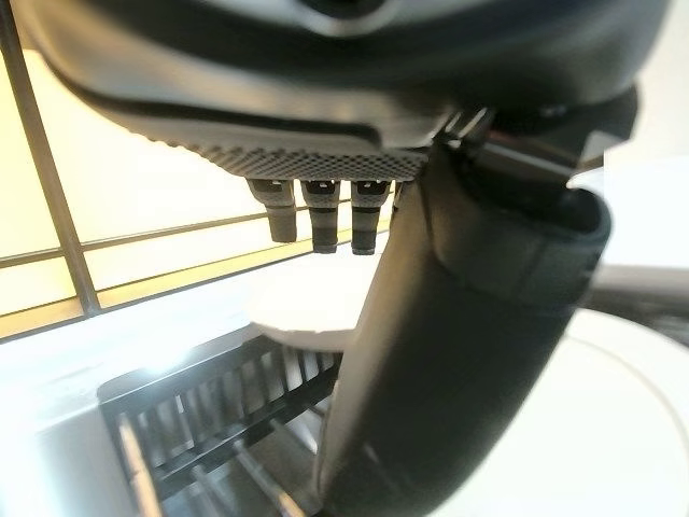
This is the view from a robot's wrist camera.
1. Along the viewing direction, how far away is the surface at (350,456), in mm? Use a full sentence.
The photo places the surface at (350,456) at a depth of 70 mm.
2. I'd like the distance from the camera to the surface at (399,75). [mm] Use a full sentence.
Seen from the camera, the surface at (399,75) lies at a depth of 42 mm.
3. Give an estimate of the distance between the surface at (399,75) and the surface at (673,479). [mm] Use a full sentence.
The real-world distance between the surface at (399,75) and the surface at (673,479) is approximately 165 mm.
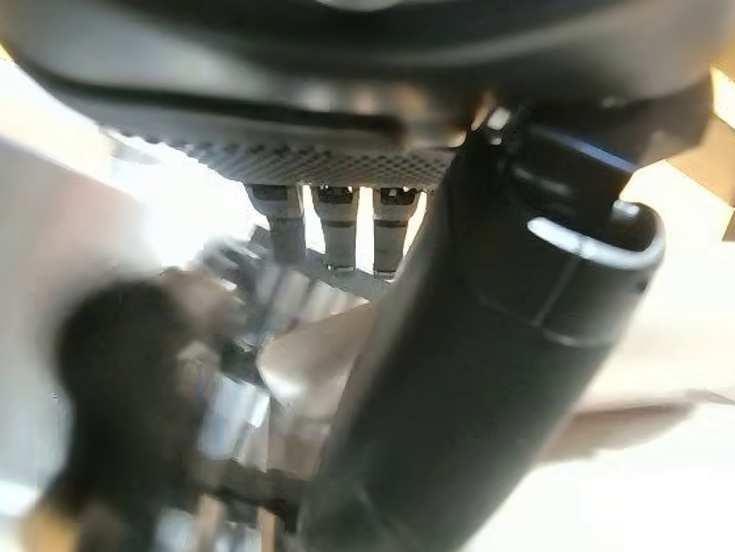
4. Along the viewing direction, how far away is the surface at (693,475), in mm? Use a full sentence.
The photo places the surface at (693,475) at a depth of 85 mm.
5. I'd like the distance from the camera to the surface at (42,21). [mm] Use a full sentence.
Seen from the camera, the surface at (42,21) lies at a depth of 46 mm.
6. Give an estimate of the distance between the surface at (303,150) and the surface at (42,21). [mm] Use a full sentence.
The real-world distance between the surface at (303,150) and the surface at (42,21) is approximately 32 mm.
